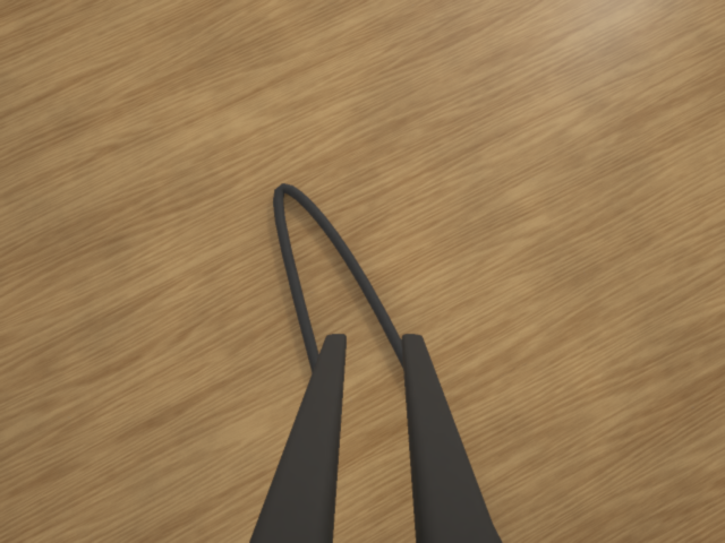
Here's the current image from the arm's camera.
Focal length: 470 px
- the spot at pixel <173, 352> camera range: 27.2 cm
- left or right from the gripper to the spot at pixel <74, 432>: left
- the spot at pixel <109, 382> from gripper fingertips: 21.3 cm
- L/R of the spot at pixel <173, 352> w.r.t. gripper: left
